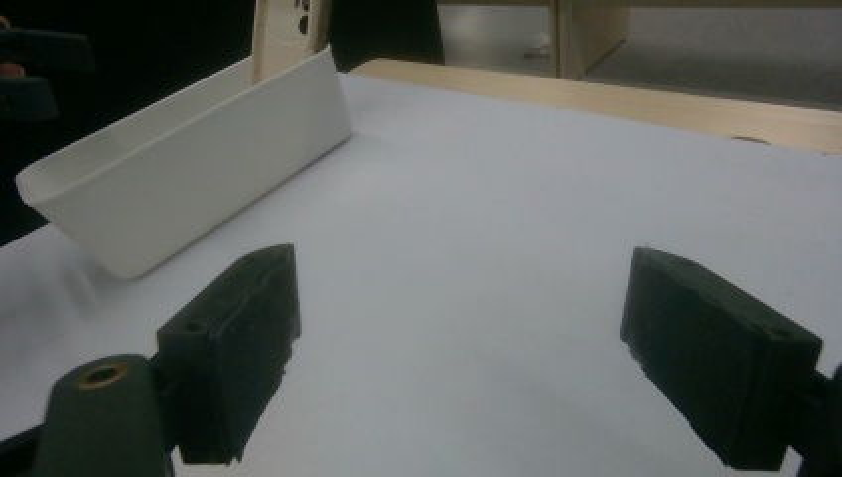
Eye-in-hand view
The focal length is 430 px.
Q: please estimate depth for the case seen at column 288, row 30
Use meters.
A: Maybe 0.429 meters.
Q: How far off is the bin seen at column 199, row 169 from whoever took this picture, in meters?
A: Its depth is about 0.360 meters.
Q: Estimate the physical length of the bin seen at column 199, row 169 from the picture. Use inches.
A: Looks like 10.1 inches.
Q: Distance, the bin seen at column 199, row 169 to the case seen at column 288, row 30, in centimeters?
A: About 17.3 centimeters apart.
